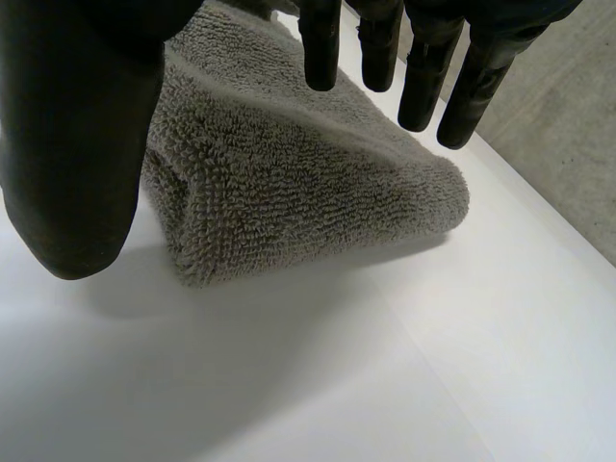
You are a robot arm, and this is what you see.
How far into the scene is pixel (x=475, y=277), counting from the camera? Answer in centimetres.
Its depth is about 36.3 cm.
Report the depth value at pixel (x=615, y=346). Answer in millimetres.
Close to 398 mm.
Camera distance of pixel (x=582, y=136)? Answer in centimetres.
Approximately 56.6 cm.
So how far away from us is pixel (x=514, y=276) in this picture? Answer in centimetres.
About 40.3 cm.
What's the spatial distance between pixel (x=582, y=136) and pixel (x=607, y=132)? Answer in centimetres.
approx 2.9 cm
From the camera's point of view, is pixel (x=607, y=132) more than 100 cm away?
no
